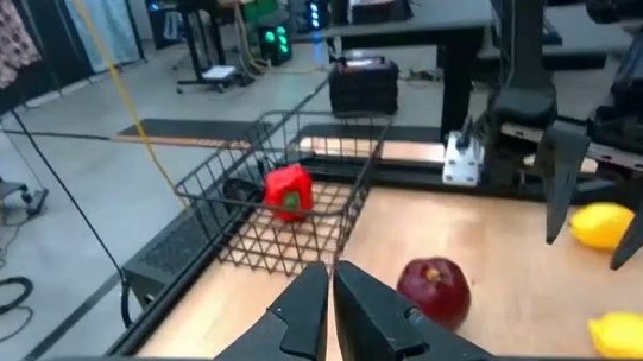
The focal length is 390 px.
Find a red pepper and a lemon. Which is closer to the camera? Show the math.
Red pepper: pixel (287, 179), depth ≈ 56.8 cm
Lemon: pixel (601, 220), depth ≈ 45.2 cm
Depths: 45.2 < 56.8
Closer to the camera: lemon
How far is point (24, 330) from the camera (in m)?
1.671
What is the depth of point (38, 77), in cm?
498.0
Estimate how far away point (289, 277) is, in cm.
49.8
